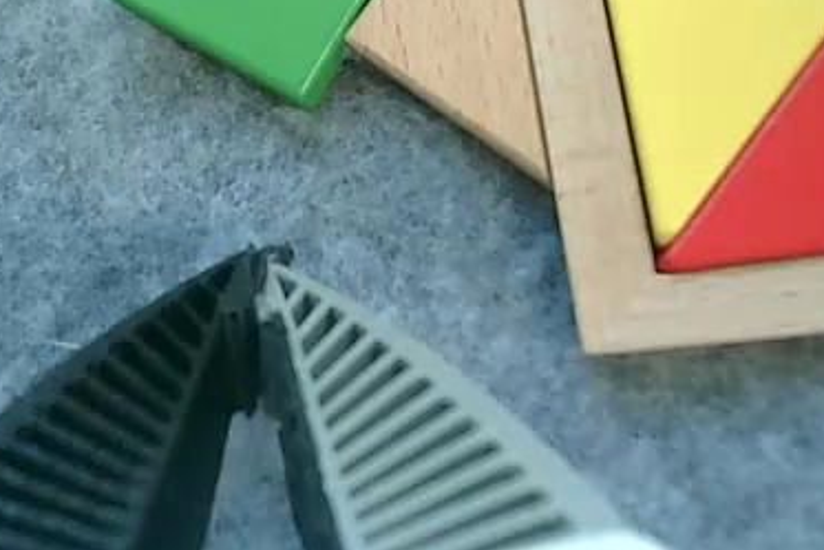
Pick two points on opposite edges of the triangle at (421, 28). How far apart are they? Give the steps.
True size ≈ 2.4 cm
Edges: (347, 42), (519, 12)
Apparent size = sqrt((519 - 347)^2 + (42 - 12)^2) = 175 px
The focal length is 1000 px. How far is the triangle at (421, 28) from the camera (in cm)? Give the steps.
Distance from the camera = focal length * true size / apparent size = 1000 * 2.4 / 175 = 13.7 cm
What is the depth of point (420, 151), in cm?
14.5
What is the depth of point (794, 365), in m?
0.128
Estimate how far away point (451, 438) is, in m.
0.092
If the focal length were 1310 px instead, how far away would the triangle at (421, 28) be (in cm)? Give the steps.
Distance from the camera = focal length * true size / apparent size = 1310 * 2.4 / 175 = 18.0 cm
